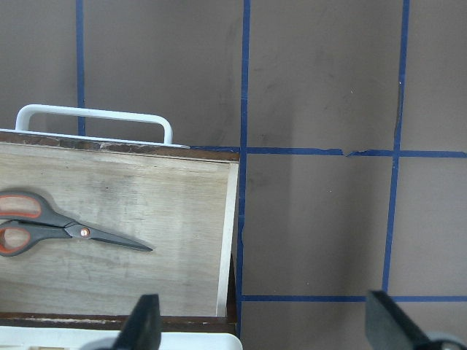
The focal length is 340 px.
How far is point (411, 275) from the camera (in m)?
0.55
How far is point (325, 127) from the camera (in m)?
0.52
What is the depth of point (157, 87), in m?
0.51
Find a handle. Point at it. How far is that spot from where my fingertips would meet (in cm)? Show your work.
Where the fingertips would meet: pixel (260, 299), depth ≈ 16.0 cm
Handle: pixel (30, 207), depth ≈ 38.7 cm
Ahead = object depth − fingertip depth = 38.7 − 16.0 = 22.7 cm
Right of the fingertips ≈ -25.0 cm
Down from the fingertips ≈ -2.0 cm
Total distance = √(ahead² + right² + down²) = √(22.7² + (-25.0)² + (-2.0)²) = 33.8 cm
